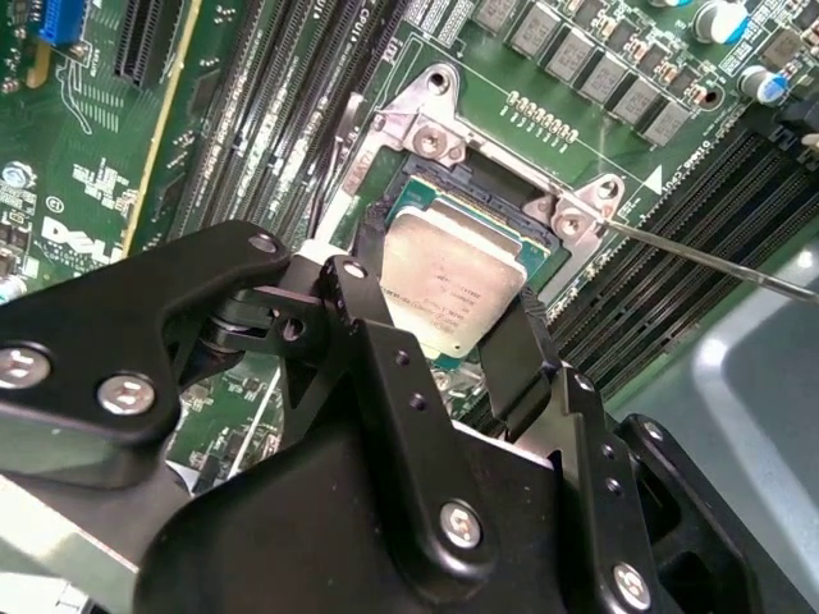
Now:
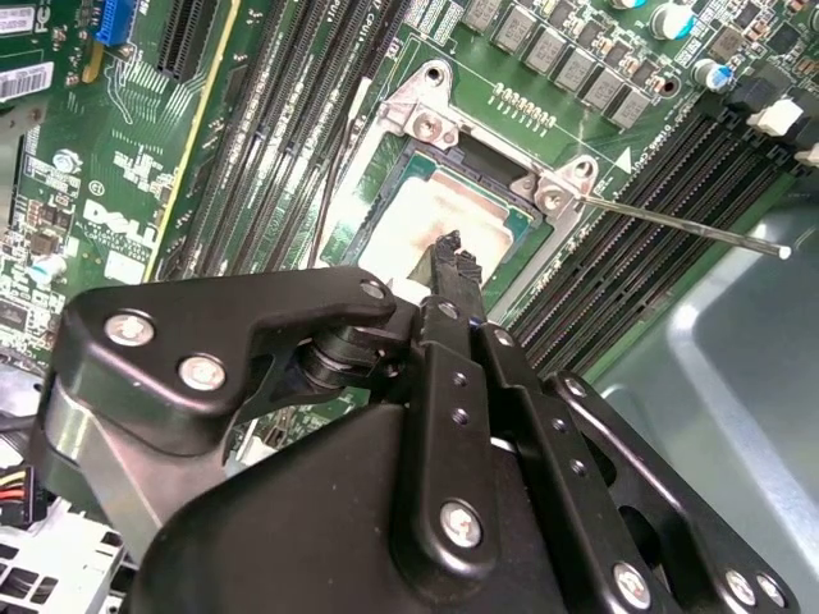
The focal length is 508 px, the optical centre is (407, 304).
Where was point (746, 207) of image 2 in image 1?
[792, 233]
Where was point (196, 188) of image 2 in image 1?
[164, 210]
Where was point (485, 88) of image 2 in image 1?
[497, 97]
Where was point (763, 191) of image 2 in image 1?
[812, 216]
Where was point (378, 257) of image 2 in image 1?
hidden
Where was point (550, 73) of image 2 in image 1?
[574, 81]
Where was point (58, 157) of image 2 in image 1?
[8, 171]
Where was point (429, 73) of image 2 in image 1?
[432, 79]
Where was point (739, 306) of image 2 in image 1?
[777, 343]
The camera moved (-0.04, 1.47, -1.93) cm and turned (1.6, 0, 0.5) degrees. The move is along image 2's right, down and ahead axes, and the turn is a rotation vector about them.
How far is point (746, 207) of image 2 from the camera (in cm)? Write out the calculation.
Match in image 1: (792, 233)
Lens distortion: small
With the camera's turn undone = (792, 233) rotated by (-1.6, 0, -0.5) degrees = (790, 244)
Disparity in x = 790 − 746 = 44 px
Pixels from centre = 790 − 407 = 383 px
Depth = (focal length × move right − pixels from centre × move ahead) / disparity = (508 × (-0.04) − 383 × (-1.93)) / 44 = (-20.32 − (-739.19)) / 44 = 718.87 / 44 = 16.3 cm
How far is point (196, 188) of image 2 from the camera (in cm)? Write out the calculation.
Match in image 1: (164, 210)
Lens distortion: small
With the camera's turn undone = (164, 210) rotated by (-1.6, 0, -0.5) degrees = (164, 227)
Disparity in y = 227 − 188 = 39 px
Pixels from centre = 227 − 304 = -77 px
Depth = (focal length × move down − pixels from centre × move ahead) / disparity = (508 × 1.47 − (-77) × (-1.93)) / 39 = (746.76 − 148.61) / 39 = 598.15 / 39 = 15.3 cm
